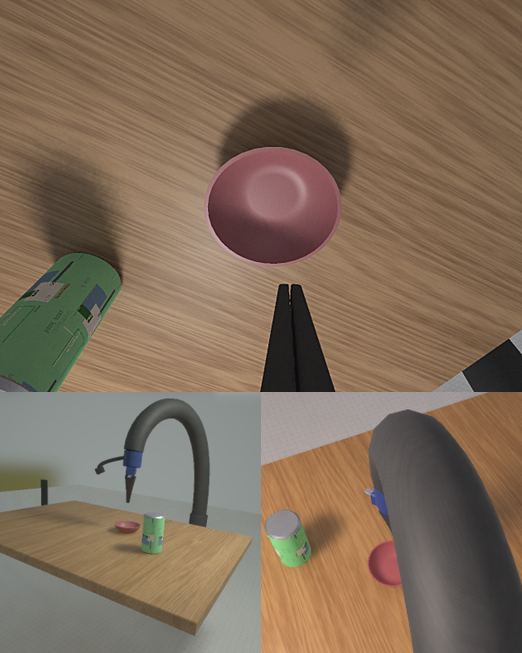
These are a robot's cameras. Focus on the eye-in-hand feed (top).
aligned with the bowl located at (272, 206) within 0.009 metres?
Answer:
nope
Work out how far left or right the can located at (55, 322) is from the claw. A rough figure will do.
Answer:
left: 0.17 metres
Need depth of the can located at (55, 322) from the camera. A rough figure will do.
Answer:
about 0.22 metres
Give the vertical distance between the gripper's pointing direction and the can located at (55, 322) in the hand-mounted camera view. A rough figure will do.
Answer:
down: 0.08 metres
